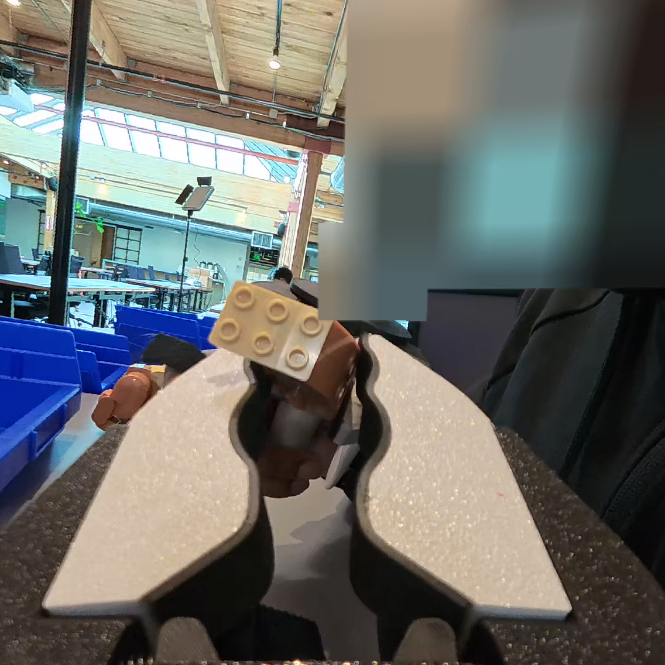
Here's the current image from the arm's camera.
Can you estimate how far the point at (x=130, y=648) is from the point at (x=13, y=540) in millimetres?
25 mm

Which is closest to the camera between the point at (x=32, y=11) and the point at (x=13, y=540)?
the point at (x=13, y=540)

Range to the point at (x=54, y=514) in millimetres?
69 mm

